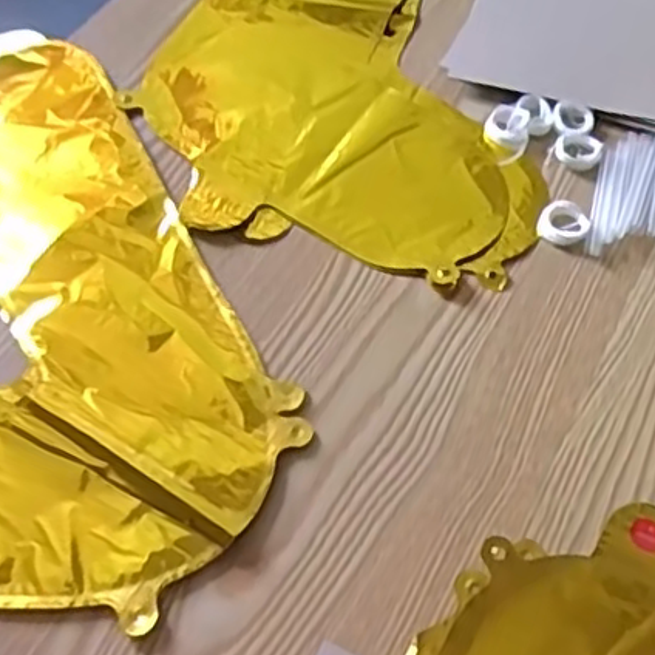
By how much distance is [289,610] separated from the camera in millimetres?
393

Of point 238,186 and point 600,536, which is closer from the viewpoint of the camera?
point 600,536

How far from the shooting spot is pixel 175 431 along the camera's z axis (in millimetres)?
433

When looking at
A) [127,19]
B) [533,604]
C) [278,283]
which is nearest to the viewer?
[533,604]

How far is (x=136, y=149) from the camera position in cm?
54.4

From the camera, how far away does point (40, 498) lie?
428 mm

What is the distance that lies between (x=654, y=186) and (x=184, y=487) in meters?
0.314

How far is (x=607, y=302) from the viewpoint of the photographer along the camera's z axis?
0.473 metres

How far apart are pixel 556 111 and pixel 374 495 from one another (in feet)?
0.899

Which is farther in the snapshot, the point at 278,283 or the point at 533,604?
the point at 278,283

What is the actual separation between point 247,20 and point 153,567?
1.242 ft

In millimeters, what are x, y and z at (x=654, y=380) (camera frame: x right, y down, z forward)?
(166, 27, 446)

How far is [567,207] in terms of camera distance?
0.500 m

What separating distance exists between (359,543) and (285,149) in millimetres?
246

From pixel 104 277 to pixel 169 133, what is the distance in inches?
4.46

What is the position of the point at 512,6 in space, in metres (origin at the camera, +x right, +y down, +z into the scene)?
(0.128, -0.223, 0.603)

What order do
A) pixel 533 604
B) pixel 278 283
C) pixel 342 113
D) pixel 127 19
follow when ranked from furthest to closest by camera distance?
pixel 127 19 > pixel 342 113 > pixel 278 283 > pixel 533 604

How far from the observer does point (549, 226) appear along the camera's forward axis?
498mm

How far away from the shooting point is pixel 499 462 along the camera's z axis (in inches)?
16.76

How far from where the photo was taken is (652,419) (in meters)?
0.434

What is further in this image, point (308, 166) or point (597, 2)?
point (597, 2)

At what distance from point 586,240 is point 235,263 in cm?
19.7

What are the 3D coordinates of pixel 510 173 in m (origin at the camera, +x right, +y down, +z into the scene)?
(0.110, -0.093, 0.527)
